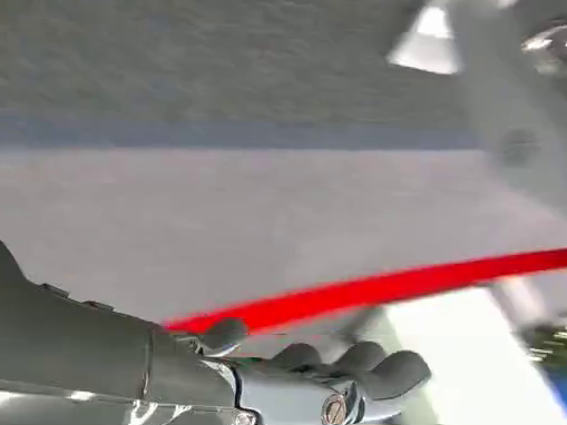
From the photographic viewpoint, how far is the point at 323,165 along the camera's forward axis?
5.908 feet

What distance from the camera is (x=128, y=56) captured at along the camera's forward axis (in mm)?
1180

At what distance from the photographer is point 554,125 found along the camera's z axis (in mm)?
1064

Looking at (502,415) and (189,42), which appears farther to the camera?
(502,415)

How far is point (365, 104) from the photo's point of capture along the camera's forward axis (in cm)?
161.7

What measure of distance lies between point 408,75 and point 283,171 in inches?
21.12

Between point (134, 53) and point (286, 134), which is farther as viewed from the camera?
point (286, 134)

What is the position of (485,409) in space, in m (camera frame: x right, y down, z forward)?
(1.213, 1.189, 2.791)

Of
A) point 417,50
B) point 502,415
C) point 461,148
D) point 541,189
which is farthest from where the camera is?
point 502,415

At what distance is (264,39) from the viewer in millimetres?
1275

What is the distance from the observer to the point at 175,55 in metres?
1.219

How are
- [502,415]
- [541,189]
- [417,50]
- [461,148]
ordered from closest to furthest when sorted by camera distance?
[541,189], [417,50], [461,148], [502,415]

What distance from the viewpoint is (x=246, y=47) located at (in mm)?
1275

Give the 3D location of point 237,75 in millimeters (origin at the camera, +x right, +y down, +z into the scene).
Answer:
(-123, -375, 1338)

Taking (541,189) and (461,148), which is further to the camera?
(461,148)

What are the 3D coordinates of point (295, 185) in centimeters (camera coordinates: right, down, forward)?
(4.9, -10.2, 184.0)

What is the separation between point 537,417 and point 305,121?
2.563 meters

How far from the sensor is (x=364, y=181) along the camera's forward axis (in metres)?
1.996

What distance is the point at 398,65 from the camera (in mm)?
1527

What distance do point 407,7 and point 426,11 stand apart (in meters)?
0.055

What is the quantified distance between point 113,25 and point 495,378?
9.655ft

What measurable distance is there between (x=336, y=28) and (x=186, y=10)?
417 mm

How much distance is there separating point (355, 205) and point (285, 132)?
2.137ft
